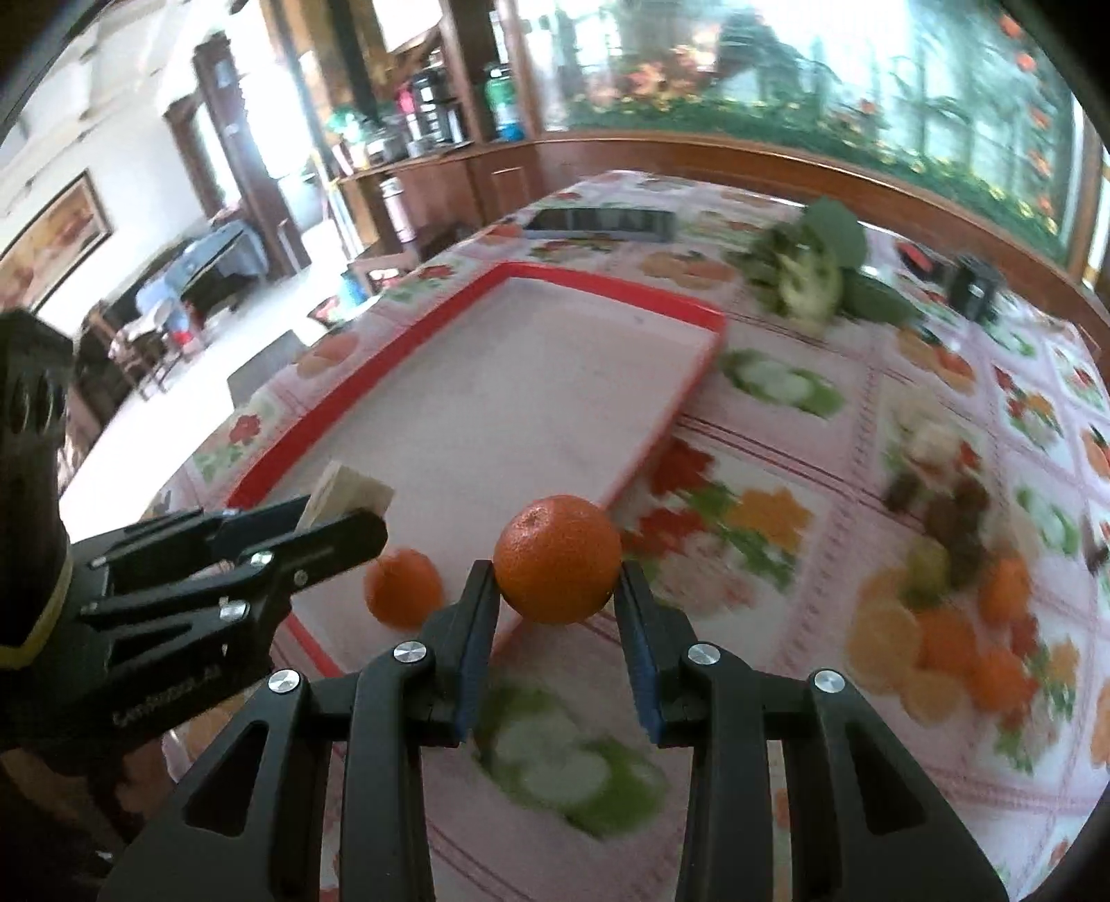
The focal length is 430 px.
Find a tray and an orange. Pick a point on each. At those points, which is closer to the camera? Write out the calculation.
Tray: at (541, 380), depth ≈ 27.1 cm
Orange: at (556, 556), depth ≈ 10.2 cm
Comparison: 10.2 < 27.1
Closer: orange
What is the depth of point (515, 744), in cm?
14.5
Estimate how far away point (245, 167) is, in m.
2.08
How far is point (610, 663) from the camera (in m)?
0.16
